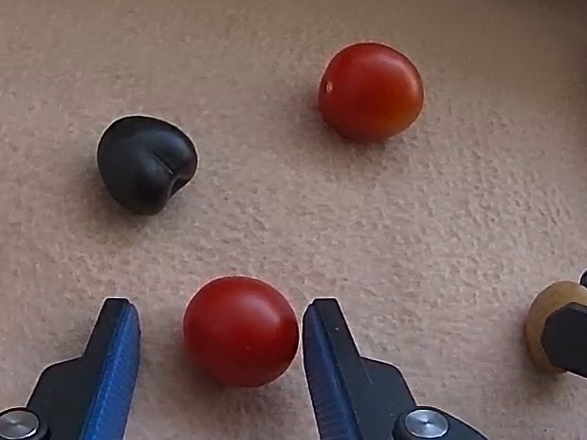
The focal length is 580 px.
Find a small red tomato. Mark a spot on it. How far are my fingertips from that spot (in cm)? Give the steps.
Where the fingertips would meet: at (221, 316), depth ≈ 13.1 cm
Small red tomato: at (239, 332), depth ≈ 11.4 cm
Ahead = object depth - fingertip depth = 11.4 - 13.1 = -1.7 cm
Right of the fingertips ≈ 0.4 cm
Down from the fingertips ≈ -0.1 cm
Distance = √(ahead² + right² + down²) = √((-1.7)² + 0.4² + (-0.1)²) = 1.7 cm
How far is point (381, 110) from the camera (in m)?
0.168
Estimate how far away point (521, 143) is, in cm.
20.6
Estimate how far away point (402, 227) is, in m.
0.163
